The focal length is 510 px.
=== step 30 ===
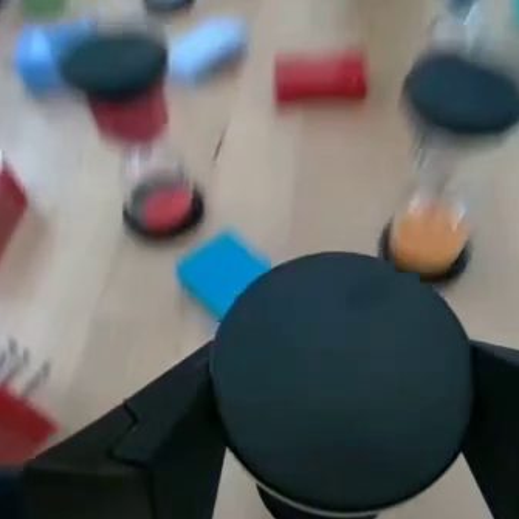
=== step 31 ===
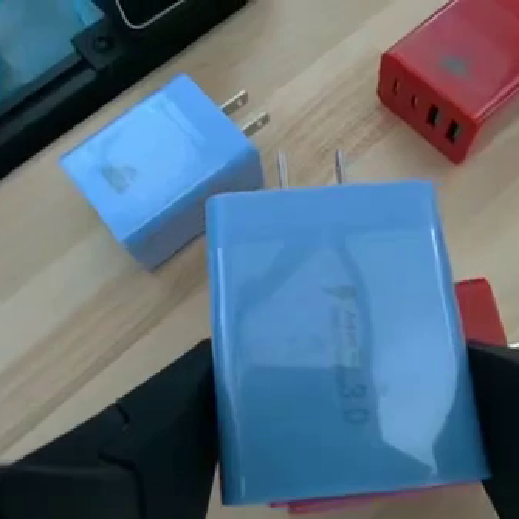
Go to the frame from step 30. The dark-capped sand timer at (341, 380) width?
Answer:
1.8 inches
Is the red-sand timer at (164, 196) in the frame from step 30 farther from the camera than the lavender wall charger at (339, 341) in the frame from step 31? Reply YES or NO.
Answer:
YES
